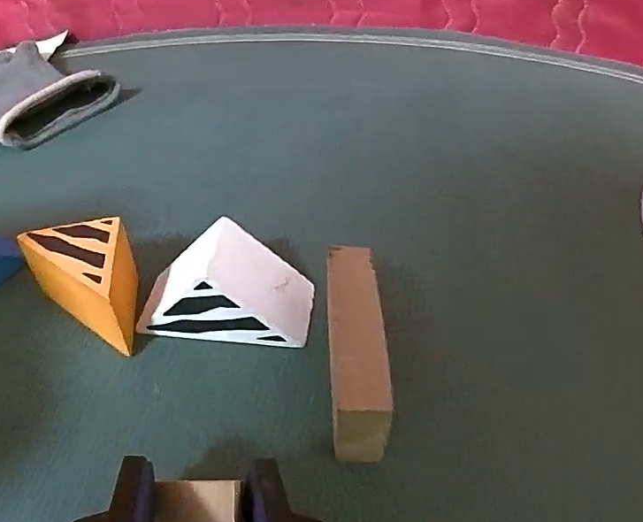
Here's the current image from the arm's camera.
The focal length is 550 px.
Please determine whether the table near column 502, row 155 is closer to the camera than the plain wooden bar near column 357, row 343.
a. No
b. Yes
a

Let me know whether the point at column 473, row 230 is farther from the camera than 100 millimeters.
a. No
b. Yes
b

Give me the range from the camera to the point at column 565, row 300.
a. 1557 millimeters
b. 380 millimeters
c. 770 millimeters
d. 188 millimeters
d

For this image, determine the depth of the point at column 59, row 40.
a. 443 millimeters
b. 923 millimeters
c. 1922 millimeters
a

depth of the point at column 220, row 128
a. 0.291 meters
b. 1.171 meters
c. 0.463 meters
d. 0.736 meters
a

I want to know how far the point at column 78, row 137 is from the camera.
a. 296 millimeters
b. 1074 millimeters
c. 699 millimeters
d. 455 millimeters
a

